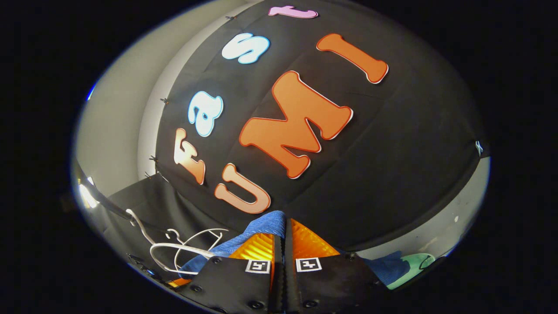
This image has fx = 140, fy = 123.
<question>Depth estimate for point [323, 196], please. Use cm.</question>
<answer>58.8</answer>
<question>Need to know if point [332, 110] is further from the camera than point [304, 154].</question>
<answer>No</answer>
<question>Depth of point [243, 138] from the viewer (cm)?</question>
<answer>55.7</answer>
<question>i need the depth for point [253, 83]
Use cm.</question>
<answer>46.9</answer>
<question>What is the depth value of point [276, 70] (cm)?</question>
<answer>43.1</answer>
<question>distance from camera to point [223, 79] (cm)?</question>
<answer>49.2</answer>
